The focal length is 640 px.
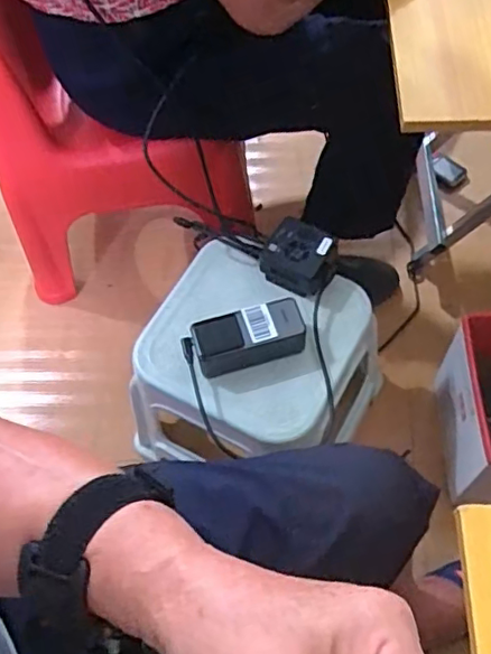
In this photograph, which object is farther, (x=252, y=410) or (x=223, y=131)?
(x=223, y=131)

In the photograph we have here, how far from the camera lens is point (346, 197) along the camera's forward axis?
99.2cm

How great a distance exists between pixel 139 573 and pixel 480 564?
274mm

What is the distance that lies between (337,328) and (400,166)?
1.013 feet

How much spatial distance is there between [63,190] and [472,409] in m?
0.692

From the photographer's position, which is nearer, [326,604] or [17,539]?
[326,604]

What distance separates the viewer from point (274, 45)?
846 mm

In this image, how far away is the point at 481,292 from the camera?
1146 mm

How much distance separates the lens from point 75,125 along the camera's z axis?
992 mm

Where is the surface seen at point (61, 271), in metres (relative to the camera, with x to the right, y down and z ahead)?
(-0.334, -0.100, 1.169)

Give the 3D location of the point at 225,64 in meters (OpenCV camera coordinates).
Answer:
(-0.026, -0.347, 0.855)

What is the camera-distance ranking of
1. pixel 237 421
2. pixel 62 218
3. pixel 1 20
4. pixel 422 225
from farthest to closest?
pixel 422 225, pixel 62 218, pixel 1 20, pixel 237 421

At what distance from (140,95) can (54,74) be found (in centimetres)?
15.9

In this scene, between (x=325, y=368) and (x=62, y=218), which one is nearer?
(x=325, y=368)

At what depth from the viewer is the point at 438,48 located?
715 mm

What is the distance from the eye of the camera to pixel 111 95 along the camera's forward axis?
931 millimetres

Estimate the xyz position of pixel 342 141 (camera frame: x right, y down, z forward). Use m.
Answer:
(0.143, -0.273, 0.949)

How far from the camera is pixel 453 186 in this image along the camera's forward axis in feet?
4.149

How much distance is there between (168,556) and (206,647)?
0.041 m

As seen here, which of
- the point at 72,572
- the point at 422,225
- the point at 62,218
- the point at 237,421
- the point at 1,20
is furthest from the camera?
the point at 422,225

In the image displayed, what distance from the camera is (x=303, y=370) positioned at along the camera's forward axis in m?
0.783

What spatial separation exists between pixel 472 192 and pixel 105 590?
3.894ft

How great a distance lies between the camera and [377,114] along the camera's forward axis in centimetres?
92.5
